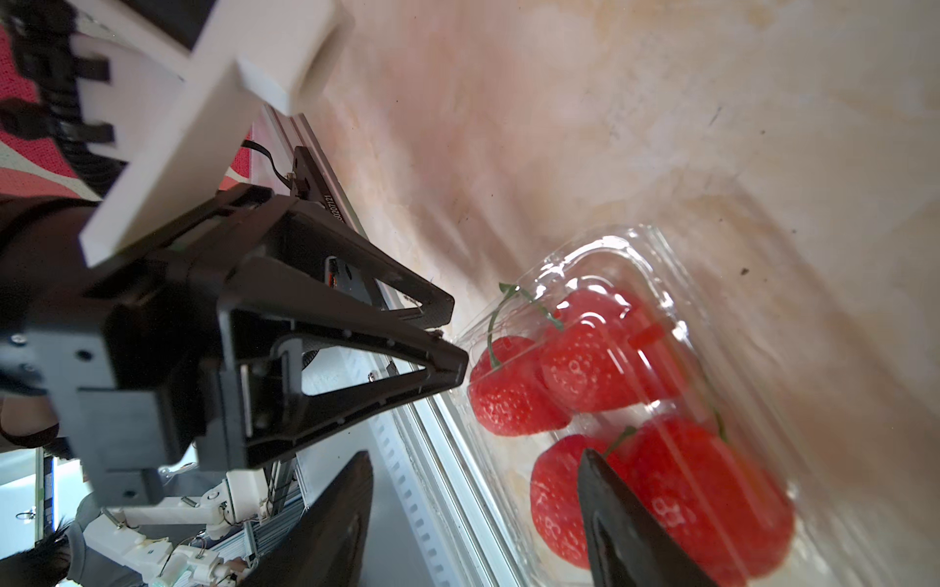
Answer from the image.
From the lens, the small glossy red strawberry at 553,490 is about 113 millimetres away.
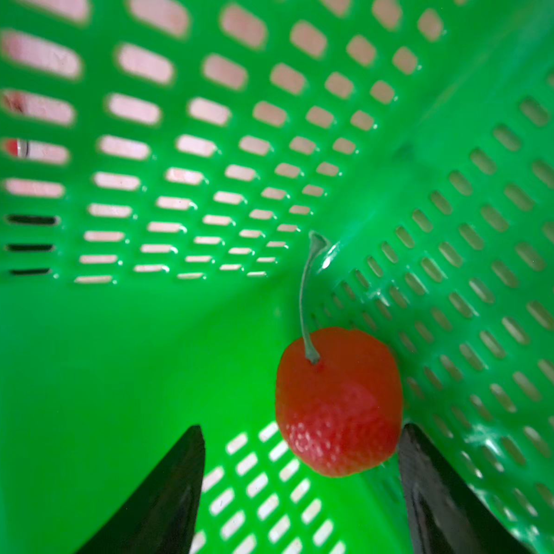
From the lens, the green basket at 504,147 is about 78 millimetres away.
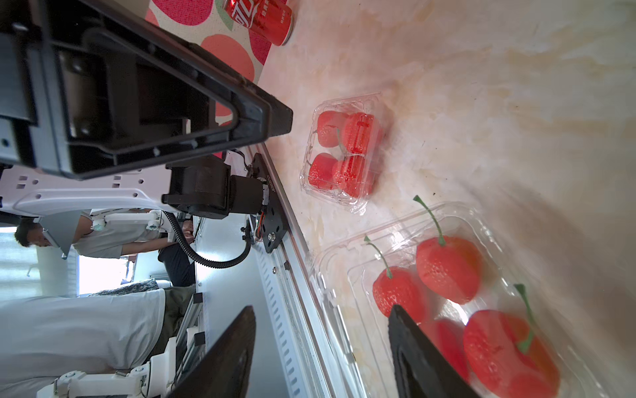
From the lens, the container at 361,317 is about 220 millimetres away.
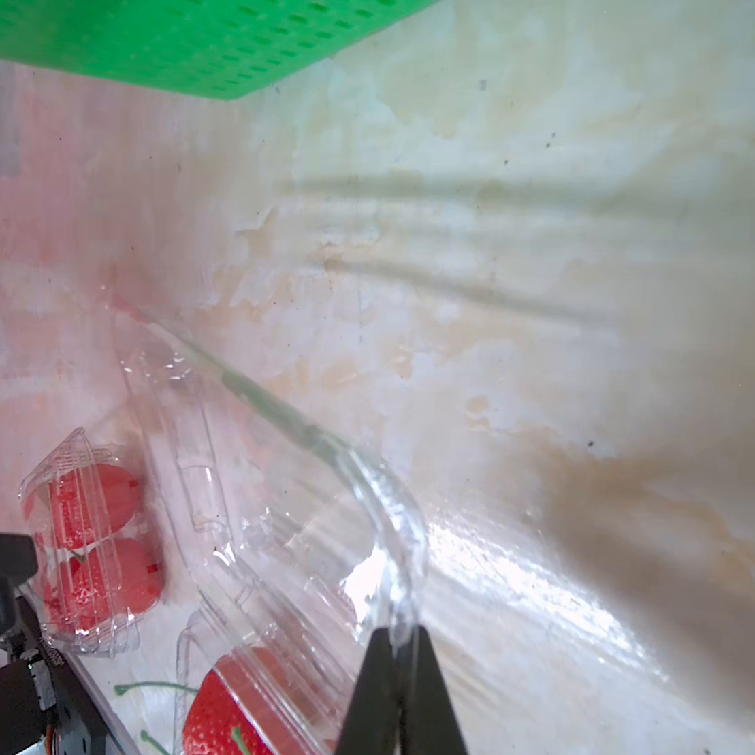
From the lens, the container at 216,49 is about 127 millimetres away.
